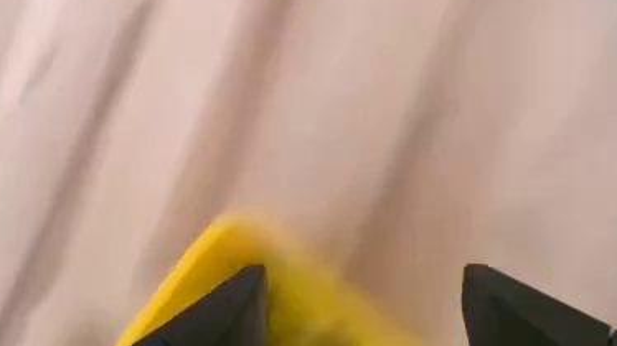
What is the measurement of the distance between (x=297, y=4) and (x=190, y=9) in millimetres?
53

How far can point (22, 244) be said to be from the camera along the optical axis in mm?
275

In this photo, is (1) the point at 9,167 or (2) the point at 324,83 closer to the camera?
(2) the point at 324,83

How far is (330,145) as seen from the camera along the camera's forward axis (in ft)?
0.814

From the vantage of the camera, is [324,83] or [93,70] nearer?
[324,83]

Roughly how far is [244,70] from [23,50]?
0.390ft

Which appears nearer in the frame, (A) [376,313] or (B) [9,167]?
(A) [376,313]

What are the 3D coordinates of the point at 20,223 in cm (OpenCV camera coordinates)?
(-14.8, 2.6, 27.6)

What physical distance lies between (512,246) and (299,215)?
0.316 ft

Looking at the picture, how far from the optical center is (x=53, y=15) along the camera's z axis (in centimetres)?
27.7

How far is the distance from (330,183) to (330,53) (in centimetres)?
6.0

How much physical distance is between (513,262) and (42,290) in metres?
0.231

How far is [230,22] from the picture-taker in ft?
0.851

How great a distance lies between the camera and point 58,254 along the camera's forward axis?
27.1 cm

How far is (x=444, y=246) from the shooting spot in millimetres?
237

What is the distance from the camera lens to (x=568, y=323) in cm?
7.6

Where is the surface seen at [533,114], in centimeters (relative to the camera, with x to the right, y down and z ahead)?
(9.9, -2.5, 23.2)

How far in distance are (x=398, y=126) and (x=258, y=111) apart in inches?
2.60

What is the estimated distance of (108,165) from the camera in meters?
0.268

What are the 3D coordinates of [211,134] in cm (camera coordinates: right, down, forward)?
(-4.6, -1.8, 25.9)

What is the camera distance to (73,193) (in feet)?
0.888
